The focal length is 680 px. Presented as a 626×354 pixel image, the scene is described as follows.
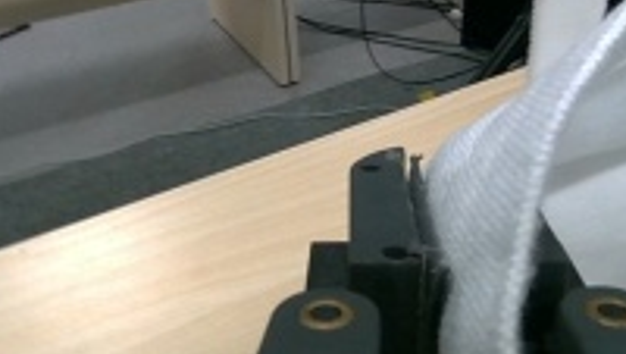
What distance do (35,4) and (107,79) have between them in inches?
20.46

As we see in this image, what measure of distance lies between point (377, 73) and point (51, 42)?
1.01 meters

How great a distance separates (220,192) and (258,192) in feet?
0.09

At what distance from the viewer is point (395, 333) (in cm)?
8.2

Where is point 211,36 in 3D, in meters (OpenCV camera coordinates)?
(-0.310, -0.436, 2.125)

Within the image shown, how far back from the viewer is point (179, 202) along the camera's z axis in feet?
1.56

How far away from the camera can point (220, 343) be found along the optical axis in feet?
1.23

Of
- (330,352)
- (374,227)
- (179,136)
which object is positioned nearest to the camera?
(330,352)

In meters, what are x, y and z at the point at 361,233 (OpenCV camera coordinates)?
(0.006, 0.007, 0.086)

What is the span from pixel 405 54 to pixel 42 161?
1008 millimetres

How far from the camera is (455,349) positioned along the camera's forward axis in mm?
79

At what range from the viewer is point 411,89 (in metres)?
1.82

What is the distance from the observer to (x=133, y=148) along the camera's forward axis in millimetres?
1664

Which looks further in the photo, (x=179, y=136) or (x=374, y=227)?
(x=179, y=136)

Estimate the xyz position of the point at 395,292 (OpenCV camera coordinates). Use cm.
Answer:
(1.0, 1.4, 8.0)

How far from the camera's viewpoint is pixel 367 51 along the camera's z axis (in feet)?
6.56

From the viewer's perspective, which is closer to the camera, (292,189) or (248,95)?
(292,189)

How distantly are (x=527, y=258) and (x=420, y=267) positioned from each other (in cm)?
1.2

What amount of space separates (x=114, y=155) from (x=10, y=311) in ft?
4.20

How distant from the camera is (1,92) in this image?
1909mm

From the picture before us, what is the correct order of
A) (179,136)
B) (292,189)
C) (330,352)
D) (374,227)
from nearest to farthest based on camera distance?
(330,352) → (374,227) → (292,189) → (179,136)

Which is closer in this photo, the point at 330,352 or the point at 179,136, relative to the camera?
the point at 330,352

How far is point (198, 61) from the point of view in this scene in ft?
6.58
